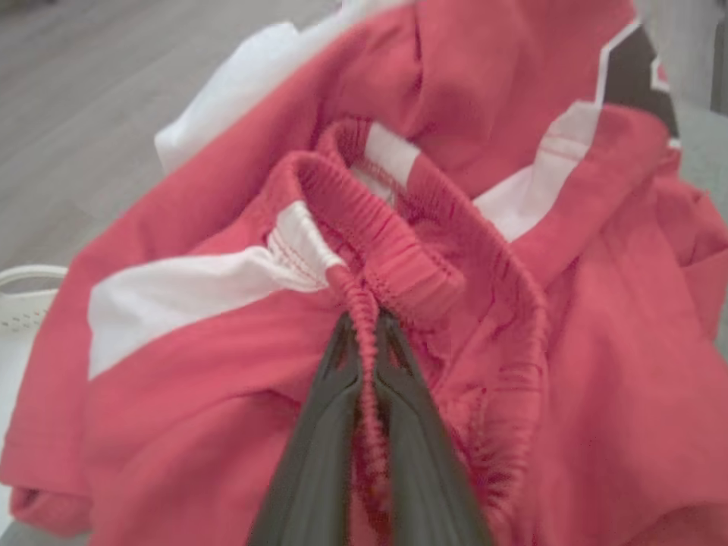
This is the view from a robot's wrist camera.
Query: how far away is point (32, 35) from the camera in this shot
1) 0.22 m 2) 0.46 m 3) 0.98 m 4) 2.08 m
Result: 3
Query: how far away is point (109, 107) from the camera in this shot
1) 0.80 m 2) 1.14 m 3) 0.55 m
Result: 1
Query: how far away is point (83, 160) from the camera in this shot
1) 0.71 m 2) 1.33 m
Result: 1
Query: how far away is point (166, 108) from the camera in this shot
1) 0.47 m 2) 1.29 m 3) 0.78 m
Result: 3
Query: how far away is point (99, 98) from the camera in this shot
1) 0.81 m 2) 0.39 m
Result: 1
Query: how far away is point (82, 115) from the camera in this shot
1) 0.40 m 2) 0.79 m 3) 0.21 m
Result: 2
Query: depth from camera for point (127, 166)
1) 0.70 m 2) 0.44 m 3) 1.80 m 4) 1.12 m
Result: 1
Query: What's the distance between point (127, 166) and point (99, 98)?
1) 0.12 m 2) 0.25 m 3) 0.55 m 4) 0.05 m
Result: 2
